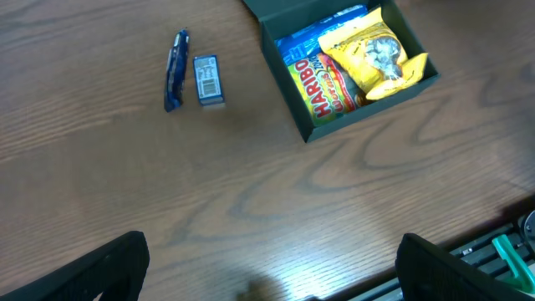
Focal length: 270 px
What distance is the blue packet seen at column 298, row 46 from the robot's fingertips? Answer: 39.2 cm.
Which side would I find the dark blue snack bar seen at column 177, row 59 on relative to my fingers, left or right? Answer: Left.
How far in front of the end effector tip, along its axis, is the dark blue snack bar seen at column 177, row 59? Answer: 38.9 cm.
